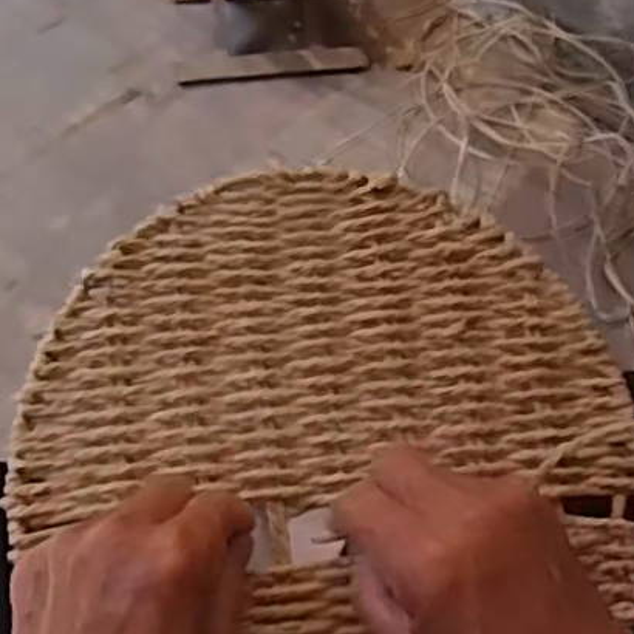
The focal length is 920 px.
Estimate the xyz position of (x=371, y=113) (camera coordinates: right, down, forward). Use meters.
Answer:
(0.079, -0.298, 1.327)

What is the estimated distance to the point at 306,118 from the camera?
1.343 metres

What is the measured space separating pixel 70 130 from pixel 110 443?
94.3 cm

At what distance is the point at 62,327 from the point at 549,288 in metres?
0.232

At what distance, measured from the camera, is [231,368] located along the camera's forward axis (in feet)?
1.428

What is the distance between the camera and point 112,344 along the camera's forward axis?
428 millimetres

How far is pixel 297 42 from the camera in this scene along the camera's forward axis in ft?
4.651

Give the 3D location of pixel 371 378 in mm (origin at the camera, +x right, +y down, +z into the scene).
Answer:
(25, 27, 440)

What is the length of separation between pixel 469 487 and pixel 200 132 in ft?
3.414

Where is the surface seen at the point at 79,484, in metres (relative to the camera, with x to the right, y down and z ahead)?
(-0.106, 0.073, 0.416)

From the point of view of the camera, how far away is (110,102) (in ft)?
4.305

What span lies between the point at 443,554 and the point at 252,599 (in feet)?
0.372

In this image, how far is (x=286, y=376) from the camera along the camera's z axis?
0.437m

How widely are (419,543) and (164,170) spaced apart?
100.7 centimetres

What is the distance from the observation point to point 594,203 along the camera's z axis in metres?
1.230

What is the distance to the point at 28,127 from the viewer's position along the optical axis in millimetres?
1266

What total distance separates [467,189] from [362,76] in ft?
0.882

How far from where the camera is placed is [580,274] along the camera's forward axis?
3.673ft
